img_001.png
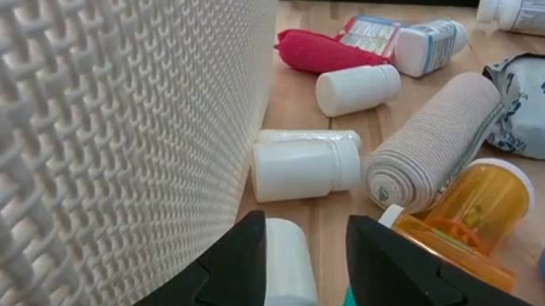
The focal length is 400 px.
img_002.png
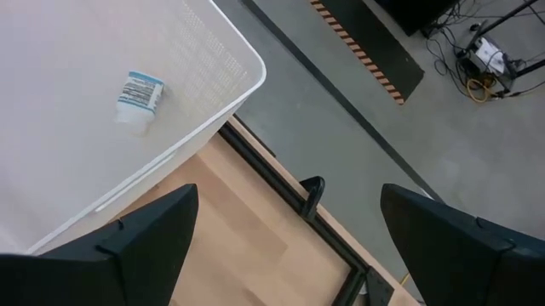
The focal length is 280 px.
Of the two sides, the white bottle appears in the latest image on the left.
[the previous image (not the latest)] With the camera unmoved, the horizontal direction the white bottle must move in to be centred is left.
